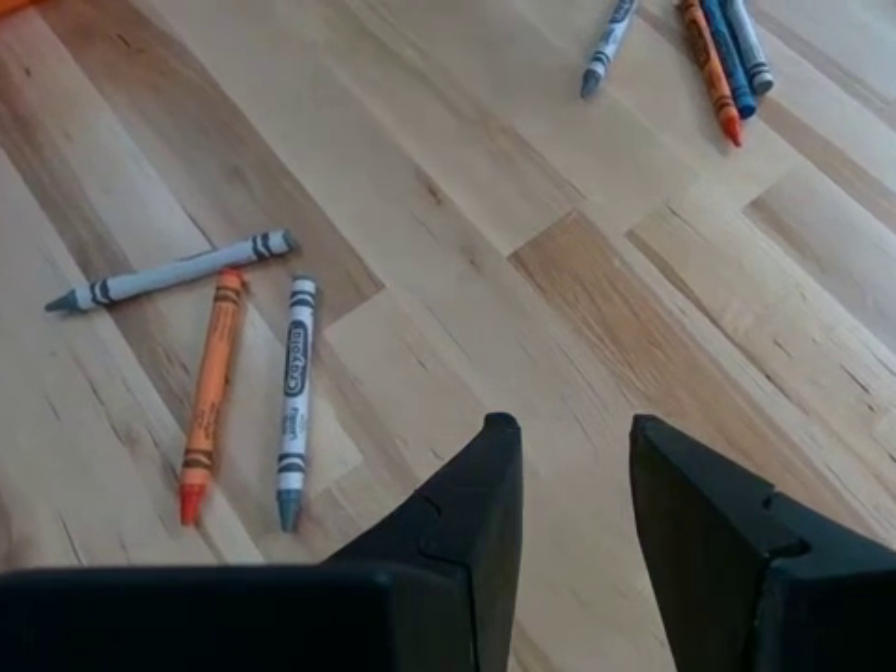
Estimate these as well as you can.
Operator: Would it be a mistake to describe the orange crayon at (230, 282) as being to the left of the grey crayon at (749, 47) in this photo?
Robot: no
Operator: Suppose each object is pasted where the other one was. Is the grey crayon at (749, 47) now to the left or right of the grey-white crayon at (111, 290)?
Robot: left
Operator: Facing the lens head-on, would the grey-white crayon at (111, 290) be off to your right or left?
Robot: right
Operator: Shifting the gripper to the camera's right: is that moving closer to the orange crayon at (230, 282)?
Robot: no
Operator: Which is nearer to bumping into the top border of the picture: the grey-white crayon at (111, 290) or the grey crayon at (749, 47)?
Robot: the grey crayon
